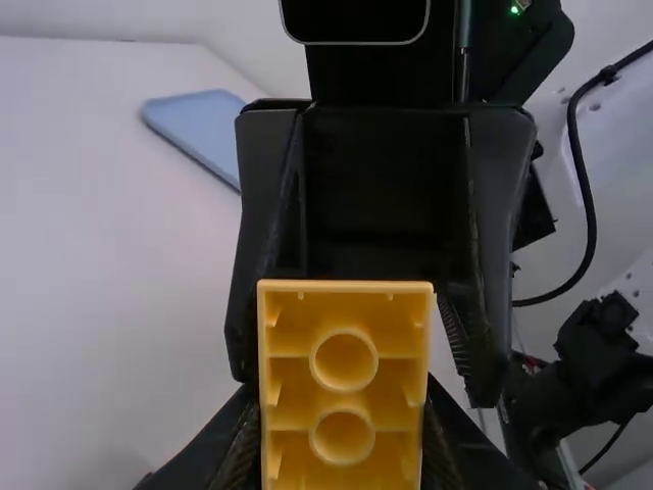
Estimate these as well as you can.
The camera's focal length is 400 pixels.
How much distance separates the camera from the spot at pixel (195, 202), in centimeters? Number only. 43.6
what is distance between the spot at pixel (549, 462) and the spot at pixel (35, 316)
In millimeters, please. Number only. 479
